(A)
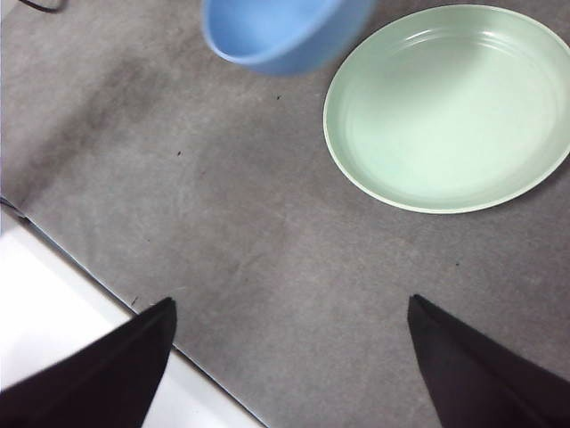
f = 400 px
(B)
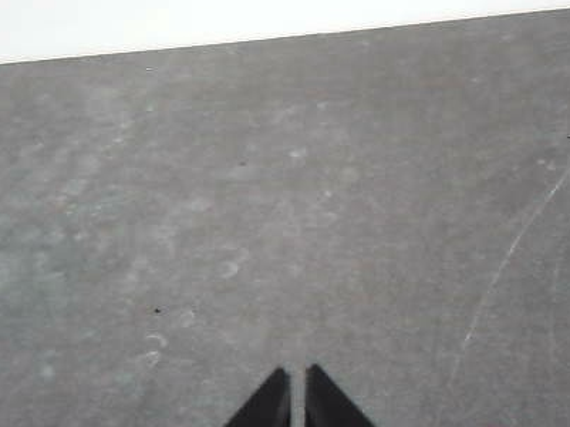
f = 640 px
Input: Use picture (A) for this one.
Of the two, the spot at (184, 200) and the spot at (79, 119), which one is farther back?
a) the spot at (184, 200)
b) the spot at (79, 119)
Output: b
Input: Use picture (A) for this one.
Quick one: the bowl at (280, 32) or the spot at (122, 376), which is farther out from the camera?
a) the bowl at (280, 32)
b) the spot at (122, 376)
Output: a
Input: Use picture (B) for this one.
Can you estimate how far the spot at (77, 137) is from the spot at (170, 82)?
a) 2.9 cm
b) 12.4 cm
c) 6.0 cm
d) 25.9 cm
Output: b
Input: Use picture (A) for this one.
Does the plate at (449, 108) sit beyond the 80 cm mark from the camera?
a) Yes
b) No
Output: b
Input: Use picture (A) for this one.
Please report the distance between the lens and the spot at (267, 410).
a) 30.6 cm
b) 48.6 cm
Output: a
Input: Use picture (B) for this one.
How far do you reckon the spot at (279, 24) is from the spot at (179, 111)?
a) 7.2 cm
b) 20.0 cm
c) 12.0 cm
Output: b
